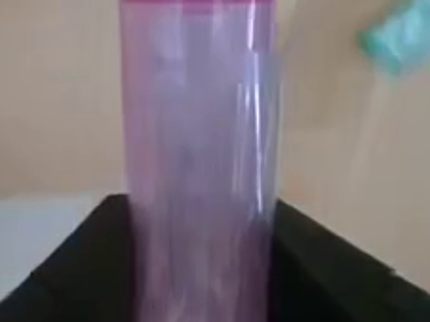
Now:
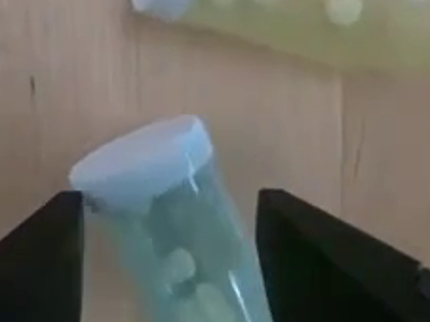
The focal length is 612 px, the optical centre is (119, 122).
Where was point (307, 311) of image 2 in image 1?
on the gripper
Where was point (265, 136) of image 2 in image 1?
out of view
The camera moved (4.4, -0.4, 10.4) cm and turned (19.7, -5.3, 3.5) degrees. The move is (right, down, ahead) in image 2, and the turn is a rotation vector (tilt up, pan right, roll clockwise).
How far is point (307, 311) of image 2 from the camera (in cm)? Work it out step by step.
In image 1: it moves with the camera, so can't triangulate
Estimated depth: about 8.4 cm
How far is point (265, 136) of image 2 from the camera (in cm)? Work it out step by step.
In image 1: out of view, so can't triangulate
Estimated depth: about 12.9 cm
